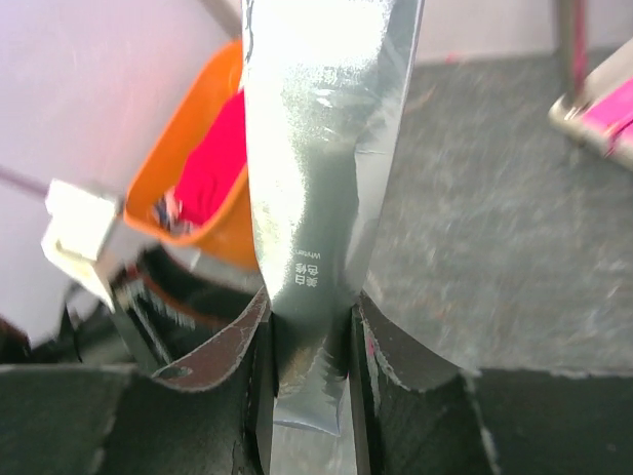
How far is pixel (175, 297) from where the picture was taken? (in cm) The camera is 33.1 cm from pixel (175, 297).
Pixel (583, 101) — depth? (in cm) Approximately 41.6 cm.
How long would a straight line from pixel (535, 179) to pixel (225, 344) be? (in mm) About 504 mm.
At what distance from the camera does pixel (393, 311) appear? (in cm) I'd estimate 51.4 cm.
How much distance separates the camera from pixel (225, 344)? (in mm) Maybe 90 mm.
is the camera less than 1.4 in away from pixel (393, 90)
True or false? false
